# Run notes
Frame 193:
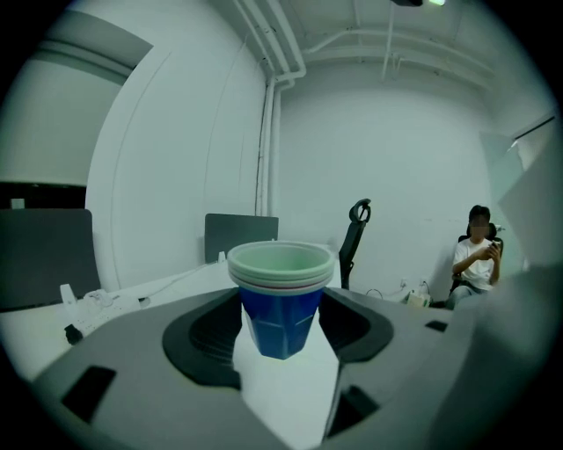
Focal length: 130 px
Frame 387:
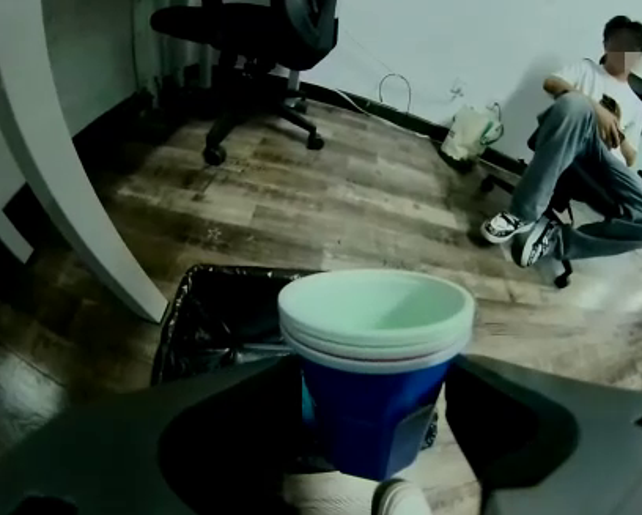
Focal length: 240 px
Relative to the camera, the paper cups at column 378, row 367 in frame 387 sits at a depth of 0.059 m.
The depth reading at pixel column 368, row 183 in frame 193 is 1.181 m.
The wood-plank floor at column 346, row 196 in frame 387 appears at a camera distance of 0.808 m.
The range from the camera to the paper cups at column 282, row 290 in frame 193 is 0.059 m.
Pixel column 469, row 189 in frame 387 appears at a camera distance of 1.025 m.
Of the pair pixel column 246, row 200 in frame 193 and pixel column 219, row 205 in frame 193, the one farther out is pixel column 246, row 200 in frame 193.
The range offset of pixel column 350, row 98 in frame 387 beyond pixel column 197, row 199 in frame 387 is 0.505 m.
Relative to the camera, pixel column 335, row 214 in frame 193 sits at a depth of 1.288 m.
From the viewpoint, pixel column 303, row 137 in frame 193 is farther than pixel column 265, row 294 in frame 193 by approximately 1.283 m.
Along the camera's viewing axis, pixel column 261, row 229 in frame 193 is 1.014 m out.
